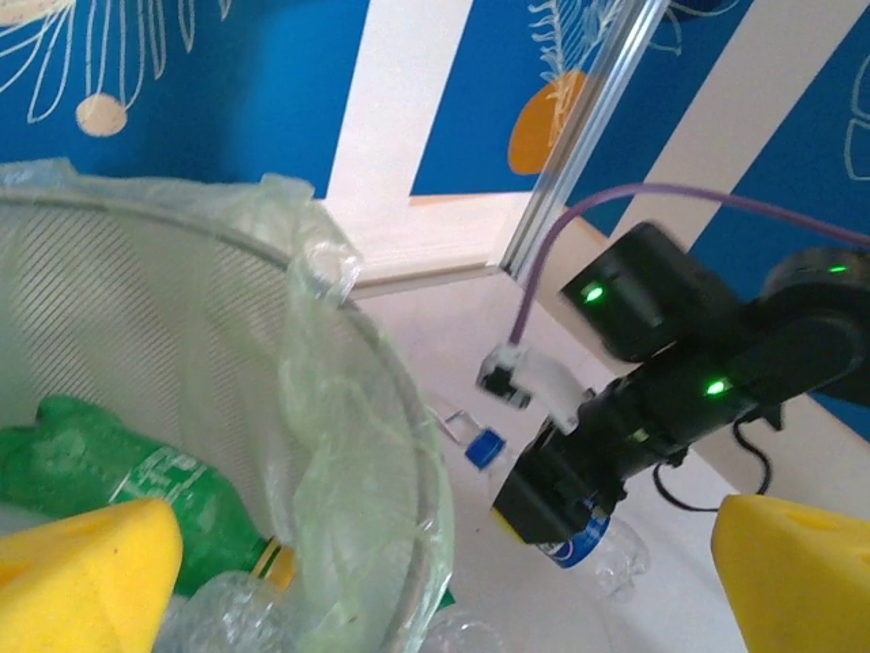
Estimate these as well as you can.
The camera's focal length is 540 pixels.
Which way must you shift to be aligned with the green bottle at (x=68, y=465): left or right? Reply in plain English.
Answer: The side of the gripper that the green bottle at (x=68, y=465) is on is the left.
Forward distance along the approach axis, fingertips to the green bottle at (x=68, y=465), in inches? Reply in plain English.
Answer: The remaining forward travel before the fingers are even with the green bottle at (x=68, y=465) is 5.3 in.
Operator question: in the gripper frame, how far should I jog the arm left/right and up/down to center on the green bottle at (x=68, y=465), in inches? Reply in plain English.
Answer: Aligning the claw with the green bottle at (x=68, y=465) in the gripper's own frame takes 7.3 in left and 4.1 in down.
